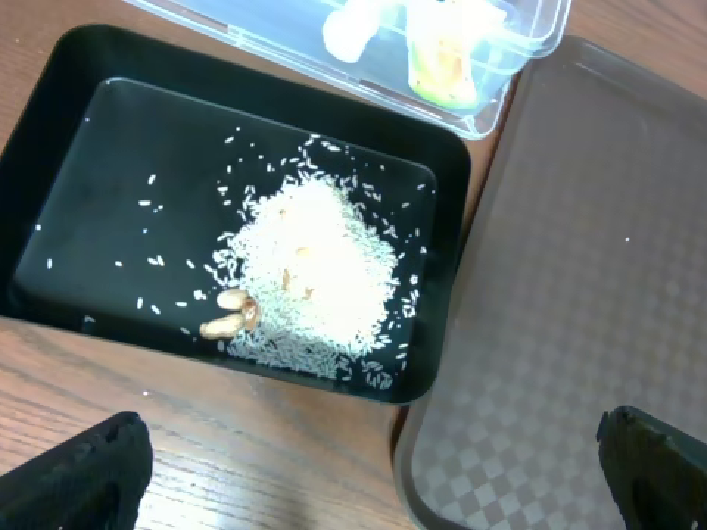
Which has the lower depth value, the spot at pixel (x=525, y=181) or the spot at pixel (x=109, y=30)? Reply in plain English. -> Closer: the spot at pixel (x=109, y=30)
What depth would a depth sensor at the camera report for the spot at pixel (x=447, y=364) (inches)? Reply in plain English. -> It's 12.7 inches away.
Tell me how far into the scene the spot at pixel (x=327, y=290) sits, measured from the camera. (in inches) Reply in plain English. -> The depth is 12.5 inches.
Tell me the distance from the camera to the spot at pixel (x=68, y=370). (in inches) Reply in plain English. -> Roughly 11.4 inches.
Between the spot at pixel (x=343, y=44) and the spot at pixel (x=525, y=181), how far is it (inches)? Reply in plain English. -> I'd say 6.7 inches.
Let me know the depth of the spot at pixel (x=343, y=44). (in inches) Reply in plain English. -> It's about 13.4 inches away.
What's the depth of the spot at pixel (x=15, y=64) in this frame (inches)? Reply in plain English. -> It's 13.0 inches away.
